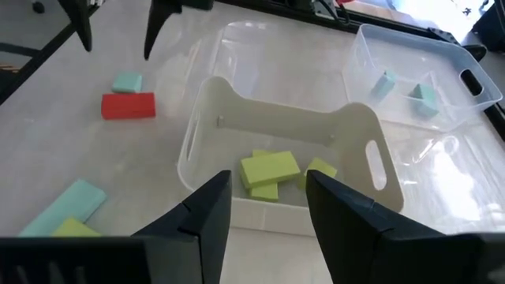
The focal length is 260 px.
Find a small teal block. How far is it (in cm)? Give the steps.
Position in the image: (127, 84)
Edge pixels: (114, 82), (141, 82)
Span in the image = 141 - 114 = 27 px
Real span ≈ 3.3 cm
Depth = focal length * real span / span in the image = 260 * 3.3 / 27 = 31.8 cm
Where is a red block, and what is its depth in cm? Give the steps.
Position in the image: (123, 106)
Edge pixels: (101, 107), (154, 105)
Span in the image = sqrt((154 - 101)^2 + (107 - 105)^2) = 53 px
Real span ≈ 6.0 cm
Depth = focal length * real span / span in the image = 260 * 6.0 / 53 = 29.4 cm
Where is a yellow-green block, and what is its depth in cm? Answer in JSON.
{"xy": [72, 228], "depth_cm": 20.6}
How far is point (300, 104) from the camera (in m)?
0.390
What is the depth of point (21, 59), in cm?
143.3
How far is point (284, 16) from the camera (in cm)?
54.8
